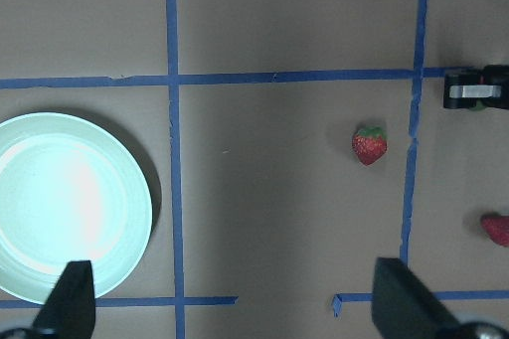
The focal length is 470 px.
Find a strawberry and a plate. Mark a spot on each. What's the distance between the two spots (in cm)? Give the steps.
Strawberry: pixel (368, 141), depth ≈ 43.8 cm
Plate: pixel (50, 192), depth ≈ 47.4 cm
Gap in the image plane ≈ 31.5 cm
Depth gap = 47.4 - 43.8 = 3.6 cm
Distance = √(gap in the image plane² + depth gap²) = √(31.5² + 3.6²) = 31.7 cm
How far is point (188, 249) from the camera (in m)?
0.490
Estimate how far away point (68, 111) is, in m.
0.462
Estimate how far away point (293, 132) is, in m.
0.464
